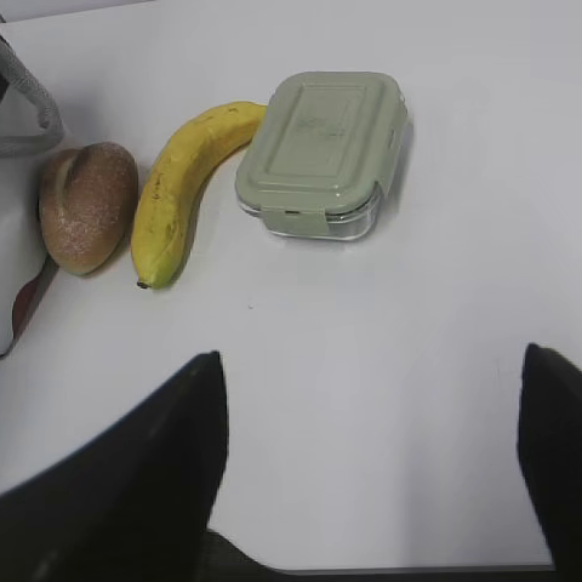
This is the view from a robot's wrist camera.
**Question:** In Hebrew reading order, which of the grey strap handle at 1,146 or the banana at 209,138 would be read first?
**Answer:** the banana

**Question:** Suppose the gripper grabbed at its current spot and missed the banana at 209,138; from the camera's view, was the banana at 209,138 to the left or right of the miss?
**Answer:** left

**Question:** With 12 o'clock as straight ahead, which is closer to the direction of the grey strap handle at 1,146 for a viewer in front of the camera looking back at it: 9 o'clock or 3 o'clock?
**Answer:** 3 o'clock

